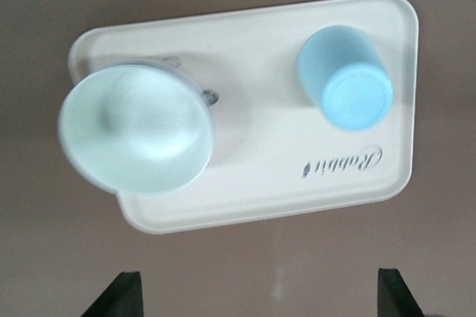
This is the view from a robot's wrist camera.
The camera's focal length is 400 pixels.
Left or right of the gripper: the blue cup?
right
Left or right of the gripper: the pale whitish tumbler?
left
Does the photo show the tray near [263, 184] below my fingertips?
No.
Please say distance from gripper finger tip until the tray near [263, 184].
approx 26.5 centimetres
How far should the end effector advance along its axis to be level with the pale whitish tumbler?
The pale whitish tumbler is 20.6 centimetres ahead.
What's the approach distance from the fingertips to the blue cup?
Roughly 13.5 centimetres ahead of the tips.
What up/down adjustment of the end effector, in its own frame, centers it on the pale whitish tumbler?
Move 4.4 centimetres up.
